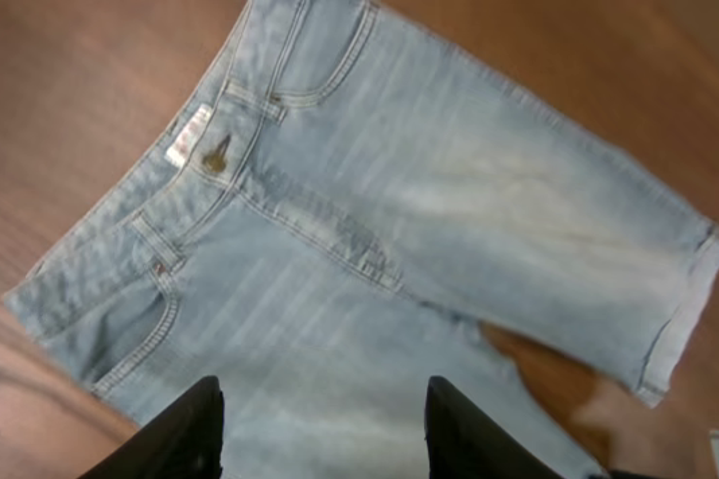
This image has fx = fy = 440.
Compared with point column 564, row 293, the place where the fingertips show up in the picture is lower.
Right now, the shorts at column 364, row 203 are 30 cm from the gripper tips.
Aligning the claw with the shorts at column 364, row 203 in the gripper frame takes 3 cm to the right and 6 cm down.
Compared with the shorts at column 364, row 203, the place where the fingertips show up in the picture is lower.
